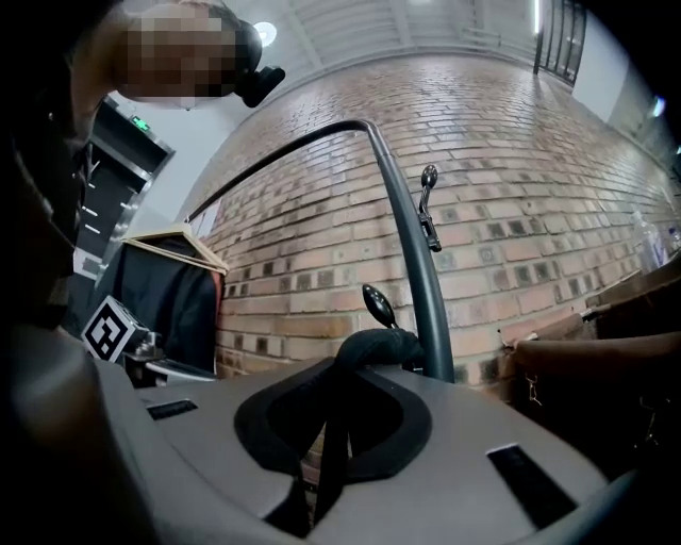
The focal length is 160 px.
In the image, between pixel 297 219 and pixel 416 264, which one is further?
pixel 297 219

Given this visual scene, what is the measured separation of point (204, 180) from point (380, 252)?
231.1cm

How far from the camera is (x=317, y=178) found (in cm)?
60.5

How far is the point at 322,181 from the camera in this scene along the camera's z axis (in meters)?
0.586

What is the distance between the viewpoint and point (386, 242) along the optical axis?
412 mm

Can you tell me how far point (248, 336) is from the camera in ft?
1.539

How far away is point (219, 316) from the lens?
0.553 m

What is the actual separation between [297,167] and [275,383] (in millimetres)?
858

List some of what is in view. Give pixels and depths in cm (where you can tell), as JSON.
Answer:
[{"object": "bag strap", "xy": [375, 346]}, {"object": "coat rack pole", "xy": [421, 276], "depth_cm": 12.8}]

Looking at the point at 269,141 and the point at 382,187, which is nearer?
the point at 382,187

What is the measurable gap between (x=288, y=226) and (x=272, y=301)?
27.6cm

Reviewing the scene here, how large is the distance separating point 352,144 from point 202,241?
3.416 ft

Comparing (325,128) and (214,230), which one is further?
(214,230)

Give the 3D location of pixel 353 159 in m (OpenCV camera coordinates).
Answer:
(0.049, -0.448, 0.576)

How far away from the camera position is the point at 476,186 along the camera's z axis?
14.47 inches

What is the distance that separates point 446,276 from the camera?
0.333 metres

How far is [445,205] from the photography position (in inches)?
15.18

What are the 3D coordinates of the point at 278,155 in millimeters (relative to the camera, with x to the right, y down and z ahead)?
(-173, -313, 371)
